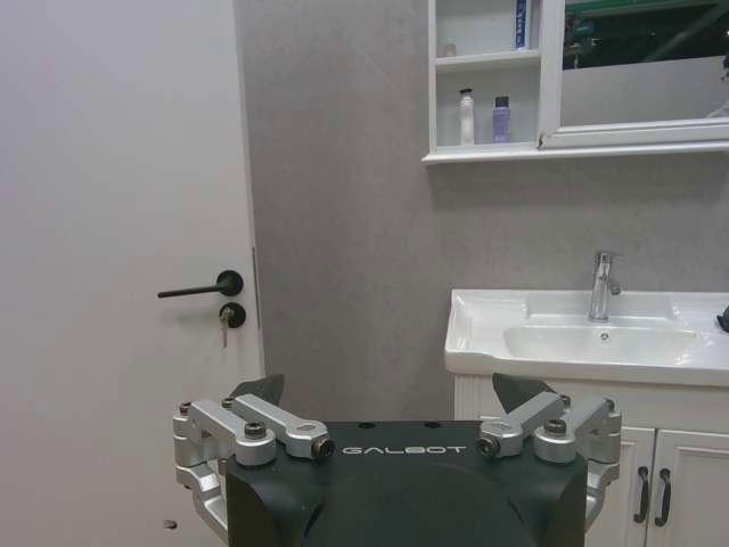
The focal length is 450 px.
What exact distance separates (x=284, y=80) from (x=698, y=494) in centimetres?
142.8

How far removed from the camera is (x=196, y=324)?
0.878 m

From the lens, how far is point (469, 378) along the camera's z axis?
35.37 inches

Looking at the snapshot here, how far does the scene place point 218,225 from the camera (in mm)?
842

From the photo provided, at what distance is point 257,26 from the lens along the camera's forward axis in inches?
51.89

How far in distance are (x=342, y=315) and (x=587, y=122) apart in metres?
0.867

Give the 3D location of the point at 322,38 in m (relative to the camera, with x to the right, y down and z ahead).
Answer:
(-0.132, -0.699, 1.283)

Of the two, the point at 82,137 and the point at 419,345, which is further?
the point at 419,345

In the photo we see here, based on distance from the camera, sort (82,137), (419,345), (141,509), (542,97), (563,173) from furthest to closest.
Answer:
(419,345) > (563,173) > (542,97) > (141,509) > (82,137)

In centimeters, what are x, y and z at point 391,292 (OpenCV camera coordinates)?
(7.1, 4.0, 137.7)

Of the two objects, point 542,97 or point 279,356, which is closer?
point 542,97

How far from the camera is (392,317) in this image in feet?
4.567

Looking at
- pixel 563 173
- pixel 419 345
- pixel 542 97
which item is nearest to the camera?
pixel 542 97

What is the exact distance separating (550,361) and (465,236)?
551 millimetres

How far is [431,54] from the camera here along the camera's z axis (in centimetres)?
114.0

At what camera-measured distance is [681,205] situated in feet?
3.833

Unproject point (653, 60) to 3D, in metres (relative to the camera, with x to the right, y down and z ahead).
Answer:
(0.679, -0.521, 1.054)

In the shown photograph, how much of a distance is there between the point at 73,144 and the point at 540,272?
1.164 m

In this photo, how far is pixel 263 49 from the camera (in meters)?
1.326

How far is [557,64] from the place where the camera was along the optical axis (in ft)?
3.519

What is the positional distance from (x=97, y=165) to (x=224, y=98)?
28.0 cm

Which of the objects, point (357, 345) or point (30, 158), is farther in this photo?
point (357, 345)

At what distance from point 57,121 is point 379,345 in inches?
39.25
